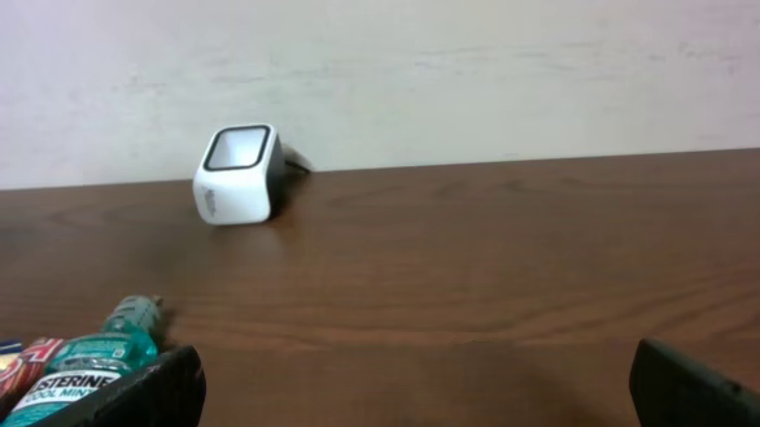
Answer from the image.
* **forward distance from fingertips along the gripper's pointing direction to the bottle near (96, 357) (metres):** 0.142
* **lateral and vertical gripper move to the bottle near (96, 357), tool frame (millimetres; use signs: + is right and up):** [-208, -118]
